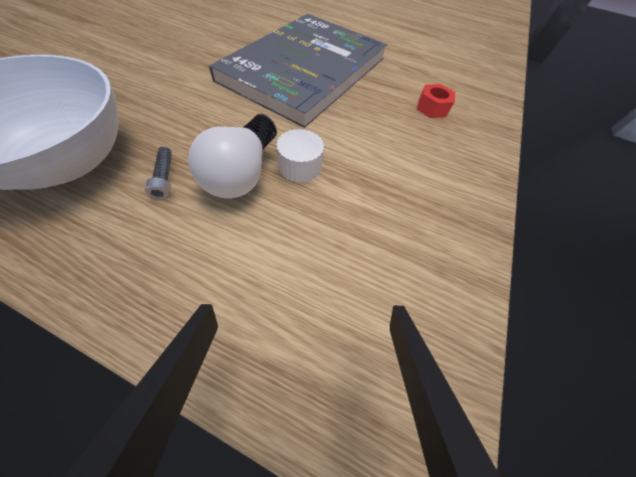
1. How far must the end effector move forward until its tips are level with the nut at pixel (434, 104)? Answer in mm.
approx. 258 mm
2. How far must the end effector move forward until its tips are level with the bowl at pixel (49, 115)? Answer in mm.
approx. 183 mm
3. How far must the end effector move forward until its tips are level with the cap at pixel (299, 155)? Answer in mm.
approx. 149 mm
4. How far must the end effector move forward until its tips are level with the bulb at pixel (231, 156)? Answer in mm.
approx. 106 mm
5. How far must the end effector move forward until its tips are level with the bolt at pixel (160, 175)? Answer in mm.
approx. 131 mm
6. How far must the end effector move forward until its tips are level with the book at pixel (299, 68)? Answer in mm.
approx. 292 mm
